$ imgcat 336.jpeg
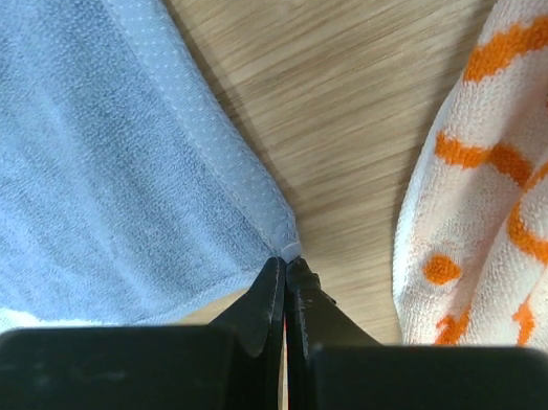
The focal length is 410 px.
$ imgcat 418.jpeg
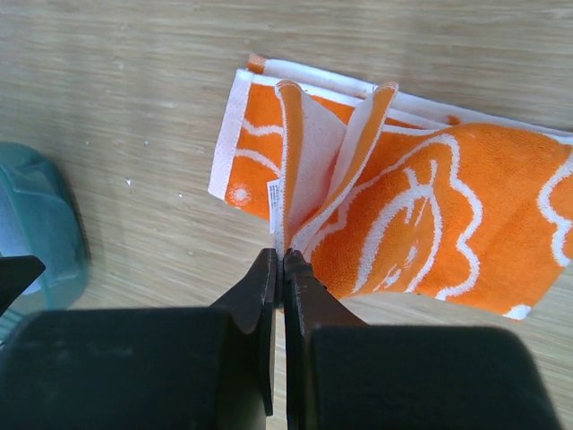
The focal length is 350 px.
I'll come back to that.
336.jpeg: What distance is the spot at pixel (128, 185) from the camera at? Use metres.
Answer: 0.152 metres
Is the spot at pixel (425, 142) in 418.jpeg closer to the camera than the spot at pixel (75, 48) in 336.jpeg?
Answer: No
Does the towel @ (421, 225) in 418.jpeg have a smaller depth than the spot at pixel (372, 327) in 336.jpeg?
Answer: No
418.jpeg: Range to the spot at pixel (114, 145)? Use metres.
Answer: 0.356 metres
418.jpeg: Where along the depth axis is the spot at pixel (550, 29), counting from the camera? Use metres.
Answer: 0.200 metres
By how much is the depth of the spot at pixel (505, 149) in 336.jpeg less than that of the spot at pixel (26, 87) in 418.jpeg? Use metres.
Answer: 0.260 metres
